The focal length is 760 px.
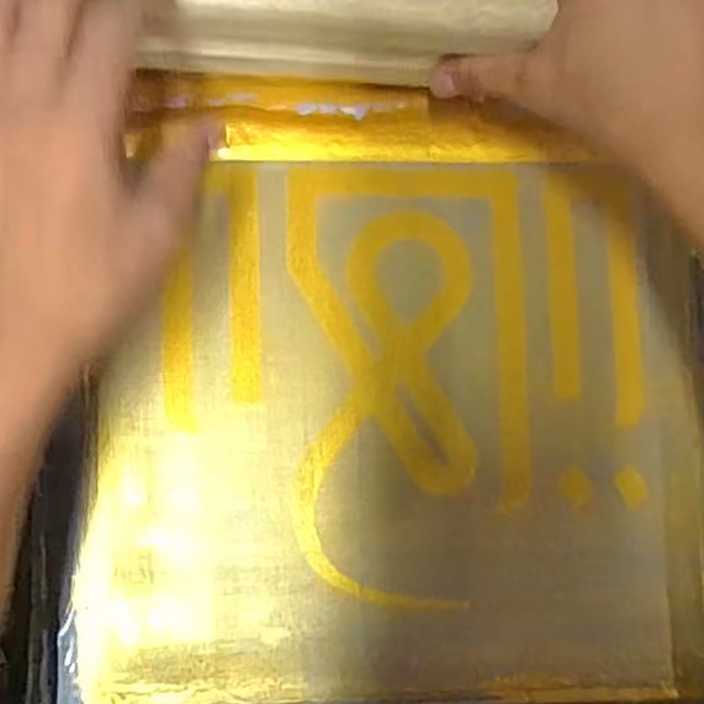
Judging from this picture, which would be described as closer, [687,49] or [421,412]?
[687,49]

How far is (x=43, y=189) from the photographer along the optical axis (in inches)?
11.19

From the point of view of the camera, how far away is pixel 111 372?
0.429 metres

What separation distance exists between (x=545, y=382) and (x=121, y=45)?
28.9 centimetres

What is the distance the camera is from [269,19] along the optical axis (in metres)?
0.365

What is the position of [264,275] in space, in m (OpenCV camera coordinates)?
(-0.051, -0.041, 0.451)

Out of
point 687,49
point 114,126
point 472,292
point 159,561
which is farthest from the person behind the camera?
point 472,292

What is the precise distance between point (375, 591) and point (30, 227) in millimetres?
261

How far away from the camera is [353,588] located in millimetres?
420

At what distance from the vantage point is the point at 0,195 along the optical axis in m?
0.290

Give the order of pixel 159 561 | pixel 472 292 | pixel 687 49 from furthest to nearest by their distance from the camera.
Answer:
pixel 472 292
pixel 159 561
pixel 687 49

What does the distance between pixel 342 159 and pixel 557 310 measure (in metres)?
0.157

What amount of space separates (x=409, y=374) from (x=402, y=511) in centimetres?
8.0

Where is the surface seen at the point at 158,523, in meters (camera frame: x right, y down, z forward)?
(-0.108, 0.097, 0.417)

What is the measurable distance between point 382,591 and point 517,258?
0.211 metres

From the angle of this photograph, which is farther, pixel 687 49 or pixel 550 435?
pixel 550 435

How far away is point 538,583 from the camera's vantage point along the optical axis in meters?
0.431

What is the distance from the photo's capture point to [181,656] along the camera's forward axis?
40.1 cm

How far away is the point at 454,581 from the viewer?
0.429m

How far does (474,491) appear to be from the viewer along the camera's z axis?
439mm

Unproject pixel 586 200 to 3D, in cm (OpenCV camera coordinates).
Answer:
(14.2, -8.9, 47.9)

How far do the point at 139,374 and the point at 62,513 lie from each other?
8.8cm

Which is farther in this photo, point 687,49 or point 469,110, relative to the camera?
point 469,110
